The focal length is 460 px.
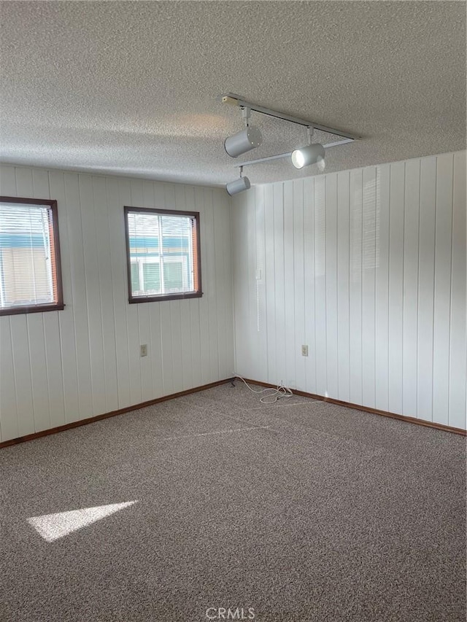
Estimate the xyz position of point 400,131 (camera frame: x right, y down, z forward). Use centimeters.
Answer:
(104, -112, 288)

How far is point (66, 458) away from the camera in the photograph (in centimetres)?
344

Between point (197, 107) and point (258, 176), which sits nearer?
point (197, 107)

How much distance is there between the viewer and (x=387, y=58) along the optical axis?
1.80 metres

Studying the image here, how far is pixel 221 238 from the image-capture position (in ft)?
17.0

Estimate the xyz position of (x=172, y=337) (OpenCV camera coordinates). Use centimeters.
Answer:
(-63, 28, 479)

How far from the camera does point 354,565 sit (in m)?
2.19

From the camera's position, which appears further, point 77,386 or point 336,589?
point 77,386

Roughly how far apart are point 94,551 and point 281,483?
120 centimetres

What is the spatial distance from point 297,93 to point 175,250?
2800mm

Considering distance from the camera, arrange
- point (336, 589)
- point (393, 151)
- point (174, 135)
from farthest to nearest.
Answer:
point (393, 151) > point (174, 135) > point (336, 589)

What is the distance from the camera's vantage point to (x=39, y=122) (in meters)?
2.54

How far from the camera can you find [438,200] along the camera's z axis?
362 centimetres

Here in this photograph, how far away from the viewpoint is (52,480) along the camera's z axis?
3109 mm

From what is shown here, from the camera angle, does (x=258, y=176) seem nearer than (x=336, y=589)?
No

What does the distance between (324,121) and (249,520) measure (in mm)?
2302

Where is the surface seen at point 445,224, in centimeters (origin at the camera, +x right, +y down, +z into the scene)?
(165, -67, 360)

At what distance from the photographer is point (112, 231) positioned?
4238 millimetres

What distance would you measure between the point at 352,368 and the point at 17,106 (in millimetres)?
3377

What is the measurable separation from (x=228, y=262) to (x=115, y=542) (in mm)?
3407

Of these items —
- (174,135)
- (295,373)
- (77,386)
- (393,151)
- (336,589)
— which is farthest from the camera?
(295,373)

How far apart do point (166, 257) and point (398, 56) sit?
10.7ft

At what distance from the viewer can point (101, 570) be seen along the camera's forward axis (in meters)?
2.21
